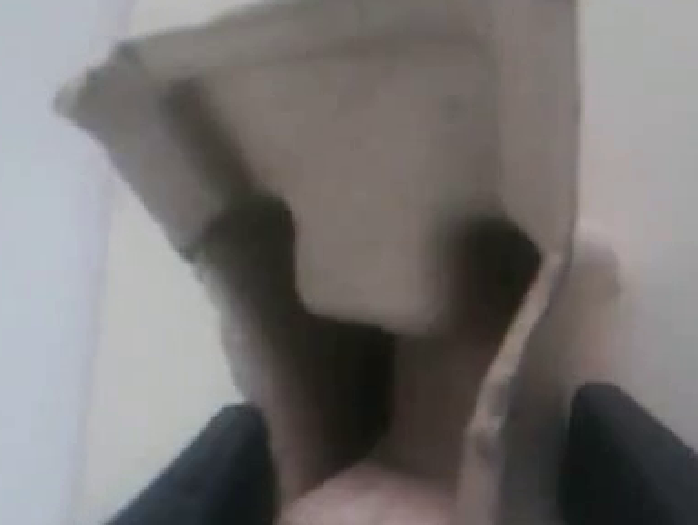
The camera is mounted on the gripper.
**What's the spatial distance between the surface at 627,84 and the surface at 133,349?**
136 millimetres.

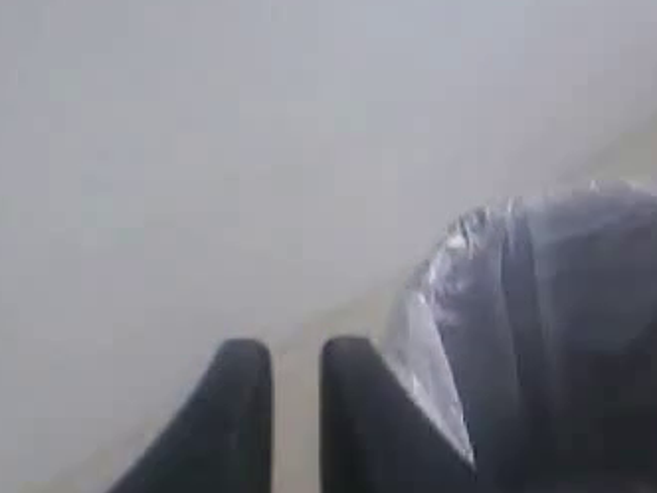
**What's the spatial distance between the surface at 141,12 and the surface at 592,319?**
319 millimetres.

